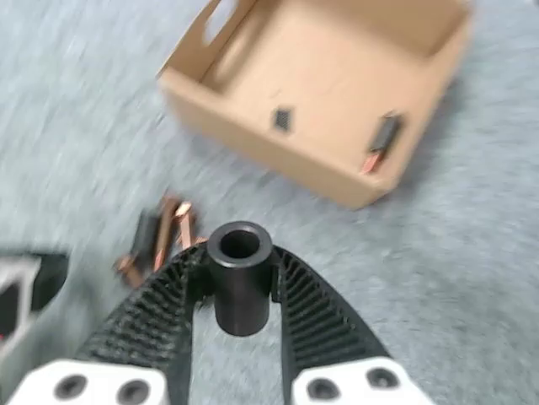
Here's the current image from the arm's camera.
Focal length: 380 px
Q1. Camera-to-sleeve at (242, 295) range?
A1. 4.8 in

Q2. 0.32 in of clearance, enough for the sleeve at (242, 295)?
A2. Nope

